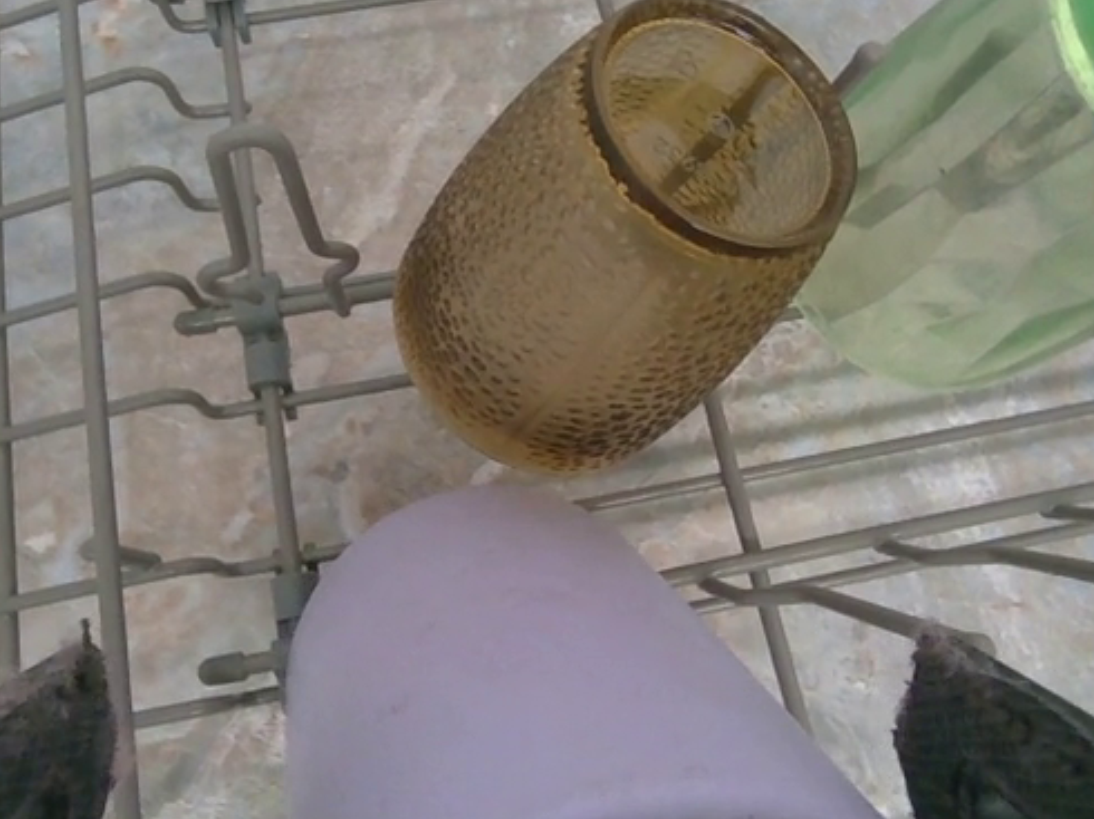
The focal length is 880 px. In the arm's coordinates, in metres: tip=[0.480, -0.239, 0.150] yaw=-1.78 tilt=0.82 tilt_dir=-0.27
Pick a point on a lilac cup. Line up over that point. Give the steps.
Lilac cup: pixel (548, 719)
Going straight down, the gripper lands at: (510, 689)
Error right in the picture ≈ 0.004 m
Error up in the picture ≈ -0.003 m
Picture right, in the arm's axes = (cos(yaw), sin(yaw)) = (cos(-1.78), sin(-1.78)) = (-0.208, -0.978)
Picture up, in the arm's axes = (-sin(yaw), cos(yaw)) = (0.978, -0.208)
Move = error right × picture right + error up × picture up = 0.004 × (-0.208, -0.978) + (-0.003) × (0.978, -0.208) = (-0.004, -0.003) m
New position = tip + move = (0.480, -0.239) + (-0.004, -0.003) = (0.476, -0.242) m
Length of the move = √((-0.004)² + (-0.003)²) = 0.005 m
Already lined up (within 0.02 m)? 0.005 < 0.02, so yes
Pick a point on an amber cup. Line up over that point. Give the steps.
Amber cup: pixel (626, 228)
Going straight down, the gripper lands at: (510, 689)
Error right in the picture ≈ 0.019 m
Error up in the picture ≈ 0.065 m
Picture right, in the arm's axes = (cos(yaw), sin(yaw)) = (cos(-1.78), sin(-1.78)) = (-0.208, -0.978)
Picture up, in the arm's axes = (-sin(yaw), cos(yaw)) = (0.978, -0.208)
Move = error right × picture right + error up × picture up = 0.019 × (-0.208, -0.978) + 0.065 × (0.978, -0.208) = (0.060, -0.032) m
New position = tip + move = (0.480, -0.239) + (0.060, -0.032) = (0.540, -0.271) m
Length of the move = √(0.060² + (-0.032)²) = 0.068 m
Already lined up (within 0.02 m)? 0.068 ≥ 0.02, so no
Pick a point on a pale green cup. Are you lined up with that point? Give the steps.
Pale green cup: pixel (1005, 184)
Going straight down, the gripper lands at: (510, 689)
Error right in the picture ≈ 0.091 m
Error up in the picture ≈ 0.085 m
Picture right, in the arm's axes = (cos(yaw), sin(yaw)) = (cos(-1.78), sin(-1.78)) = (-0.208, -0.978)
Picture up, in the arm's axes = (-sin(yaw), cos(yaw)) = (0.978, -0.208)
Move = error right × picture right + error up × picture up = 0.091 × (-0.208, -0.978) + 0.085 × (0.978, -0.208) = (0.064, -0.107) m
New position = tip + move = (0.480, -0.239) + (0.064, -0.107) = (0.544, -0.346) m
Length of the move = √(0.064² + (-0.107)²) = 0.125 m
Lined up (within 0.02 m)? 0.125 ≥ 0.02, so no
